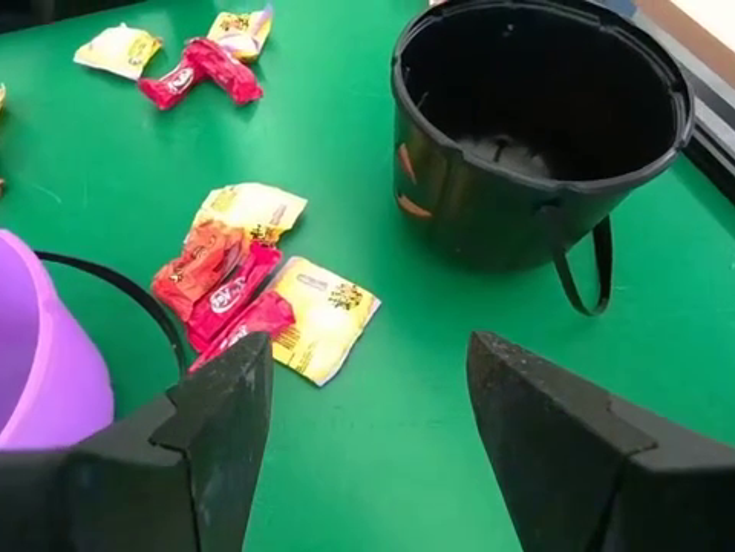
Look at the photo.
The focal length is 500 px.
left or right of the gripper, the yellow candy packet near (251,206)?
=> left
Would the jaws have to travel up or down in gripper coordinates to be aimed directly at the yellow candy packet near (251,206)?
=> down
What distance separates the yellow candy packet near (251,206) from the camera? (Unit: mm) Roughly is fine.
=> 398
